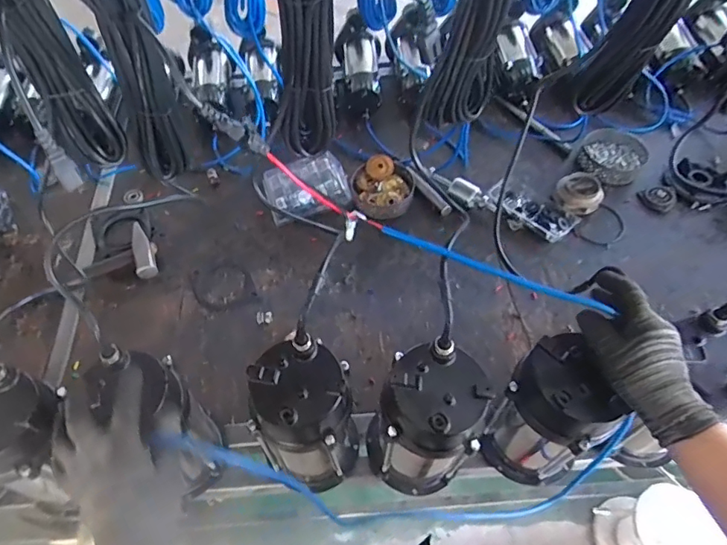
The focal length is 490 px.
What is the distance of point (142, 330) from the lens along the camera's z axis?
2.869 ft

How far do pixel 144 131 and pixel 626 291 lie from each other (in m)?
0.59

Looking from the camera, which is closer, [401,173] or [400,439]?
[400,439]

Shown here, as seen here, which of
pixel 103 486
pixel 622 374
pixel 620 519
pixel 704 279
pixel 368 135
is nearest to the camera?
pixel 103 486

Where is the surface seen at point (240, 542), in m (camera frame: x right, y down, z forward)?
(-0.341, 0.747, 1.324)

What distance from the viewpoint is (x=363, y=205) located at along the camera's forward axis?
103.1cm

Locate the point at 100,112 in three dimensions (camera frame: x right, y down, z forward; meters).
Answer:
(-0.333, -0.202, 0.593)

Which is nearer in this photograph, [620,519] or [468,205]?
[468,205]

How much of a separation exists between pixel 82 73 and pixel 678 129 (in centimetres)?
132.6

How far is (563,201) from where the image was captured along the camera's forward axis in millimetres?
1071

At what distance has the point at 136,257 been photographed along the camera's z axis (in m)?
0.93

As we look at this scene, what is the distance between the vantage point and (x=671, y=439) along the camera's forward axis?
0.50 metres

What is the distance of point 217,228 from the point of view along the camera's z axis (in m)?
1.01

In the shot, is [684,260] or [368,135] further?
[368,135]

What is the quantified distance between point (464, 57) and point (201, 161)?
0.72 meters

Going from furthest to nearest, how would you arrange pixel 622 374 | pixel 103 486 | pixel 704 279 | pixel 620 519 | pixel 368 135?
pixel 620 519 > pixel 368 135 > pixel 704 279 > pixel 622 374 > pixel 103 486

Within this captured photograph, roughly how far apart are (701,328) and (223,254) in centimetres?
79.0

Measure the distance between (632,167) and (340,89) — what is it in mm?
690

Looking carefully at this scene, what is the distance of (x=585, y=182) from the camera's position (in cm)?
109.7

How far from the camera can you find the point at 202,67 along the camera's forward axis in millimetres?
1218

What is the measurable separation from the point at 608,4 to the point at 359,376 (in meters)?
1.12

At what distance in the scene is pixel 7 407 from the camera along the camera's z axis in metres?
0.54

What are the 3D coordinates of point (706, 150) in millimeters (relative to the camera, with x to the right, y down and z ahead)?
(808, -289, 1220)
